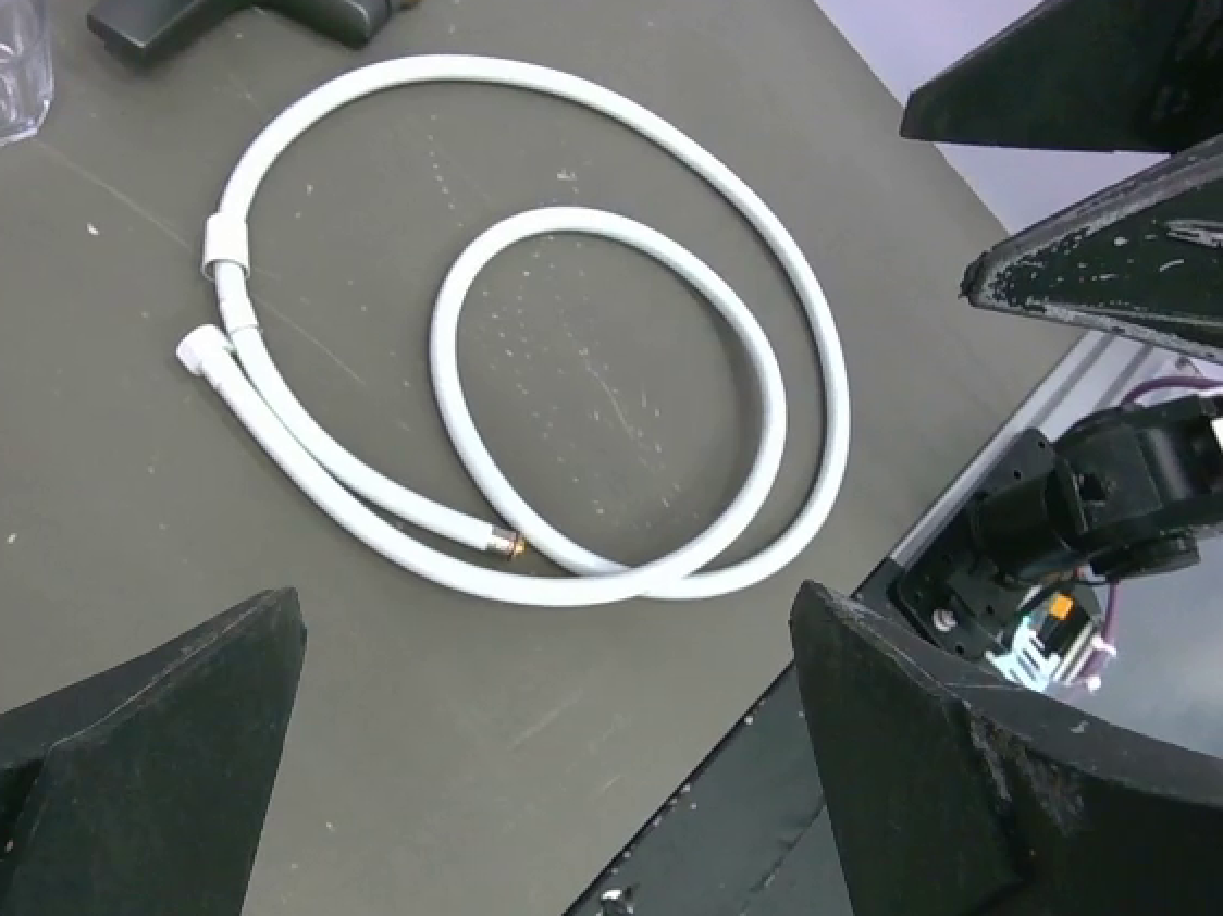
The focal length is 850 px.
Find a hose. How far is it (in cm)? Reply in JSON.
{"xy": [331, 475], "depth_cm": 41.7}
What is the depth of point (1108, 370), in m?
0.664
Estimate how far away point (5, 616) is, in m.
0.352
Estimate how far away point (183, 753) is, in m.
0.104
